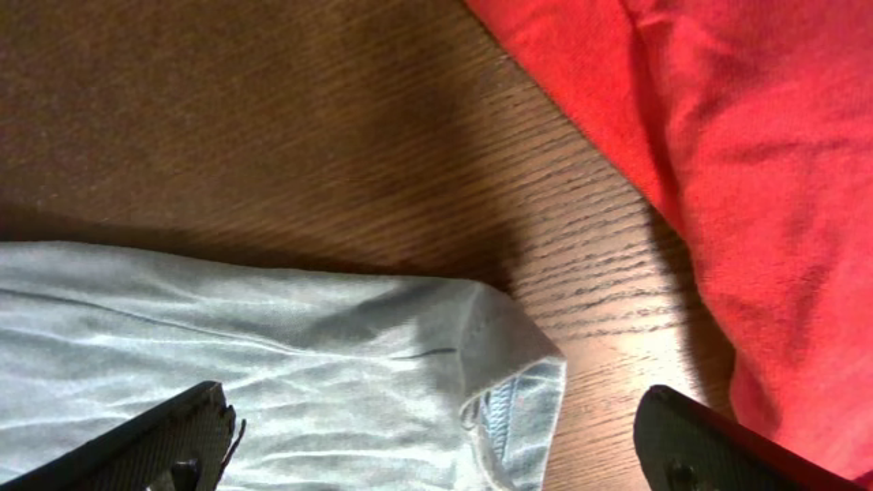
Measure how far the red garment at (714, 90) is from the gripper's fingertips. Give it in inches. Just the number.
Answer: 3.6
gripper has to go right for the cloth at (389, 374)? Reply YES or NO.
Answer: NO
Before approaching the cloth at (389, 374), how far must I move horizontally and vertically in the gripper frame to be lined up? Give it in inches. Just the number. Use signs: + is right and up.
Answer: [-0.5, -0.9]
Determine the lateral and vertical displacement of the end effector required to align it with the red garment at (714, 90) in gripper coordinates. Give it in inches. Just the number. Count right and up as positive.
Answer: [2.4, 2.4]
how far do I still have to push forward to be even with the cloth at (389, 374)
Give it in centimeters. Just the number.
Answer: 3.7
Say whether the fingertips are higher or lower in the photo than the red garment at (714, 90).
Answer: lower
